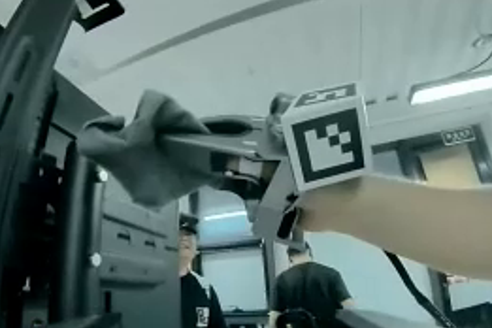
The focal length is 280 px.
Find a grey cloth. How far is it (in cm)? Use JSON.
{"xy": [123, 149], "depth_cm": 25.7}
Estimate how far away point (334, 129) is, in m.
0.206
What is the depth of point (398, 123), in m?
2.756
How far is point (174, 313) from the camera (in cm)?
63.6
